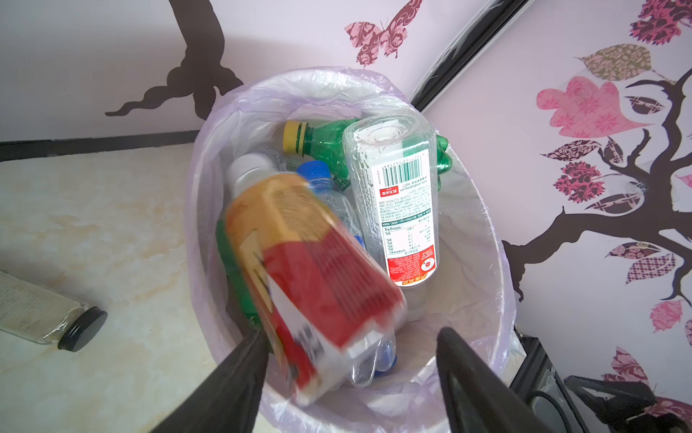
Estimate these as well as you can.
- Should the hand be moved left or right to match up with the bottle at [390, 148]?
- Right
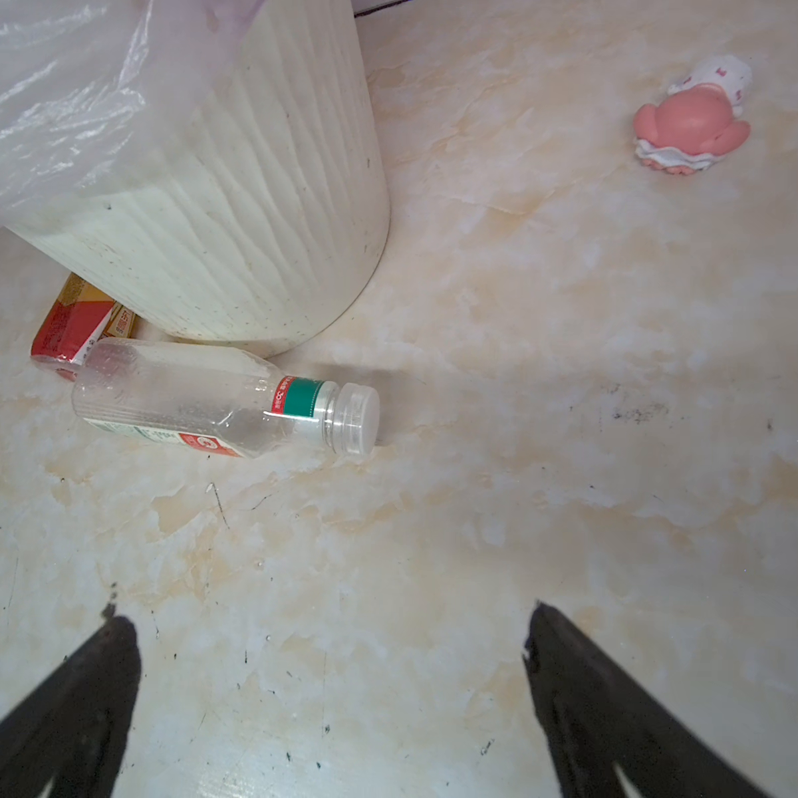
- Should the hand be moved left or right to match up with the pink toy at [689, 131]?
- Right
